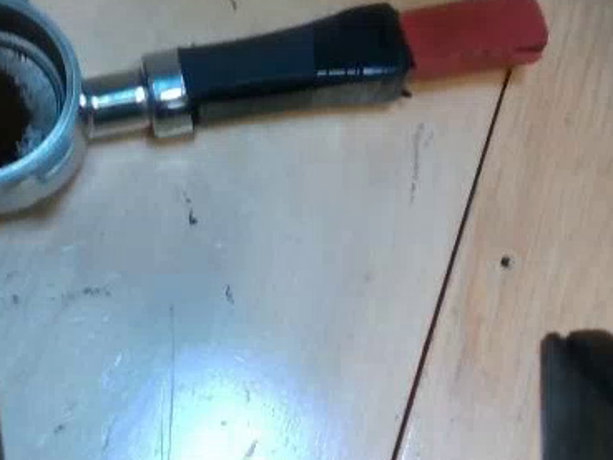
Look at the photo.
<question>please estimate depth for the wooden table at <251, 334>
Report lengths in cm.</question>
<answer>About 30.1 centimetres</answer>
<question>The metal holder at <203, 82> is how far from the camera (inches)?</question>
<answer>About 12.0 inches</answer>
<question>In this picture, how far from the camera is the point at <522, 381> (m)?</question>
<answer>About 0.311 metres</answer>
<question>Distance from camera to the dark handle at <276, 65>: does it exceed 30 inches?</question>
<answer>No</answer>
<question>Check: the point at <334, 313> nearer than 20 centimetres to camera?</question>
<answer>No</answer>
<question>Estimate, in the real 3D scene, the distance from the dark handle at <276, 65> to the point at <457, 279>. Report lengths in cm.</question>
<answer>About 8.7 centimetres</answer>
